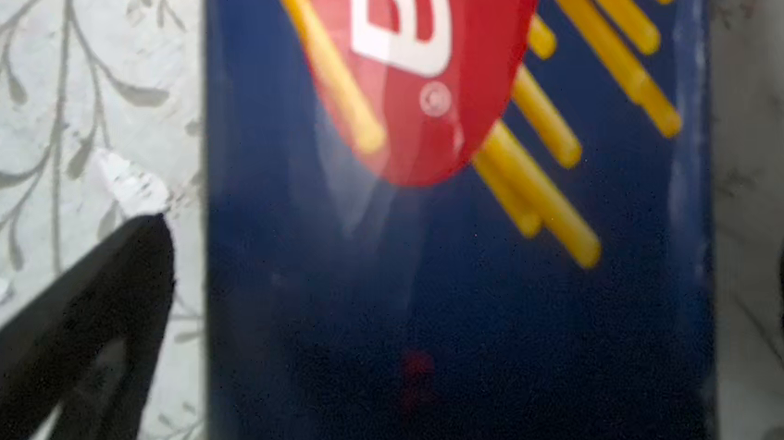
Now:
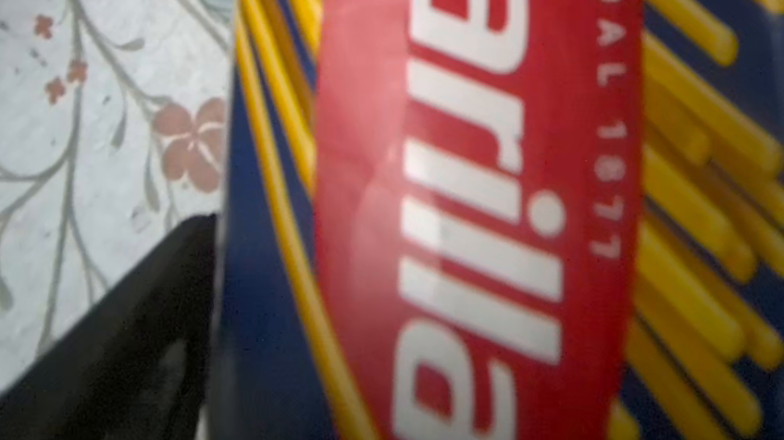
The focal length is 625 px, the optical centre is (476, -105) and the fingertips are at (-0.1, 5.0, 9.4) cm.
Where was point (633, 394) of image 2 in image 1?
[542, 14]
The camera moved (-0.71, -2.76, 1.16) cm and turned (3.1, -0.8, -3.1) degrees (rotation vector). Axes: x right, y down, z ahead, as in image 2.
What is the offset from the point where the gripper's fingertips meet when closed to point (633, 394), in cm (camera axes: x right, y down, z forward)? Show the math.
In image 1: (542, 14)
Lens distortion: small
With the camera's turn undone = (542, 14) rotated by (-3.1, 0.8, 3.1) degrees = (544, 53)
Parallax in y = 53 - 394 = -341 px
Pixels from centre = 53 - (-105) = 158 px
Depth = (focal length · move down - pixels from centre · move ahead) / parallax = (625 · (-2.76) - 158 · 1.16) / (-341) = (-1725 - 183.28) / (-341) = -1908.28 / (-341) = 5.6 cm
Right of the camera ≈ 1.4 cm
Down from the camera ≈ 4.2 cm
Offset = (right, down, depth) - fingertips = (1.4, 4.2, 5.6) - (-0.1, 5.0, 9.4) = (1.5, -0.8, -3.8) cm
Between the fingers? no
